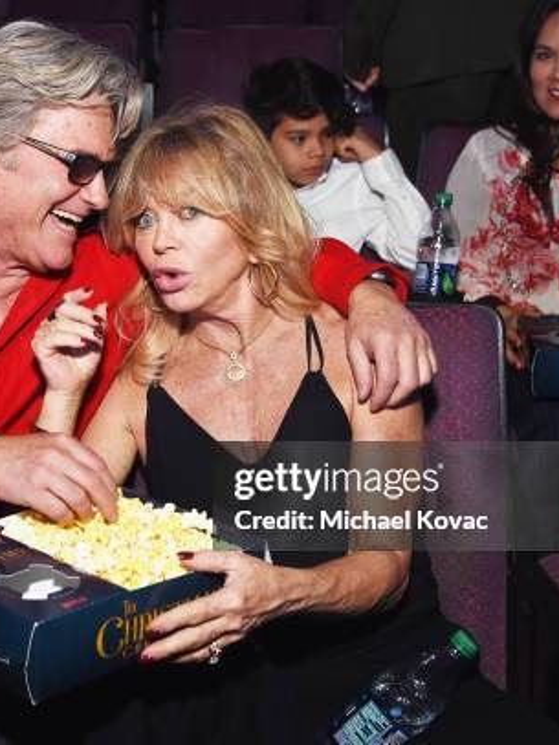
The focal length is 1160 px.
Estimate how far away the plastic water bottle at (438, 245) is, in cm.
286.9
